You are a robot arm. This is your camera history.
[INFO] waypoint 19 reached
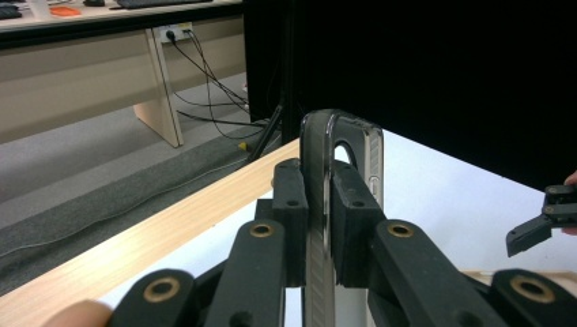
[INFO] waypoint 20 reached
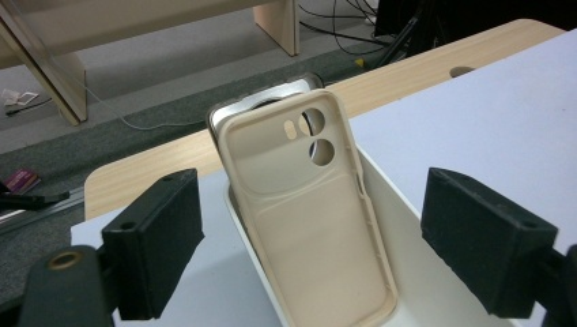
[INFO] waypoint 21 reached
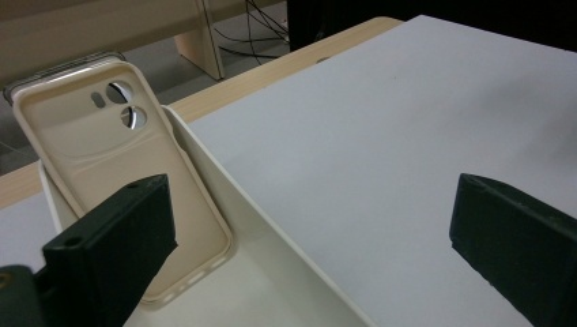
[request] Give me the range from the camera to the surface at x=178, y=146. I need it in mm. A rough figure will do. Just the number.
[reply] 228
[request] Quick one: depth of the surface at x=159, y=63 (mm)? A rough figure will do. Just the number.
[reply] 2056
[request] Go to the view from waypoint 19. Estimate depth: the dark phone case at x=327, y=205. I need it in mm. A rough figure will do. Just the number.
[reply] 95
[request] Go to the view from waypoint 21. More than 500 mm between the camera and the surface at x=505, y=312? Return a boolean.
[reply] false
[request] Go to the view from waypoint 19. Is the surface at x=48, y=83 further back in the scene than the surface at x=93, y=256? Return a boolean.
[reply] true
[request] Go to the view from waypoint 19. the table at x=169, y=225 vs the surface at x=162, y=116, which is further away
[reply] surface at x=162, y=116
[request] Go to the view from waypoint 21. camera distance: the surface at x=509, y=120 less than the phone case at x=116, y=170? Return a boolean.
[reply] false
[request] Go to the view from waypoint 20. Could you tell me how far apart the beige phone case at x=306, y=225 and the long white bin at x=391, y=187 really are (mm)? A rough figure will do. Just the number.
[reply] 59
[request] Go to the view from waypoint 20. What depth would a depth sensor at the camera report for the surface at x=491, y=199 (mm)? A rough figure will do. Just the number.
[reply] 74
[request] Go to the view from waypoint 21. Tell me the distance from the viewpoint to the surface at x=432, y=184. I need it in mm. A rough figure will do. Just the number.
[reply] 290
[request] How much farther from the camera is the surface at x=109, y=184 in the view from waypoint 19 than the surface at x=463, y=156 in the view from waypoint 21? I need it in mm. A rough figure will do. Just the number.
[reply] 1189
